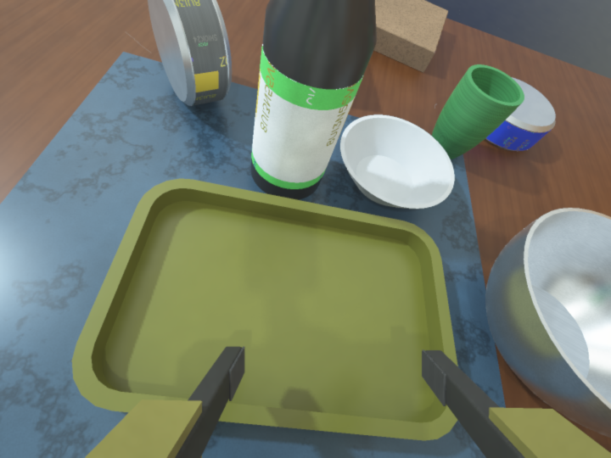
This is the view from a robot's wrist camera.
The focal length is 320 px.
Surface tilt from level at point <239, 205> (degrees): 89
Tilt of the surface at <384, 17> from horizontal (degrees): 0
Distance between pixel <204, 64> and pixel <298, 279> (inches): 6.4
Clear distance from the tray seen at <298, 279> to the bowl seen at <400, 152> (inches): 0.4
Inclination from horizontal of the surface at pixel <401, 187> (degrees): 0
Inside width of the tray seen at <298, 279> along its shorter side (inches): 4.7
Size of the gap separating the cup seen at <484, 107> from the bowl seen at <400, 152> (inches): 0.7
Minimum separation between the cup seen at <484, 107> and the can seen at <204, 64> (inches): 7.3
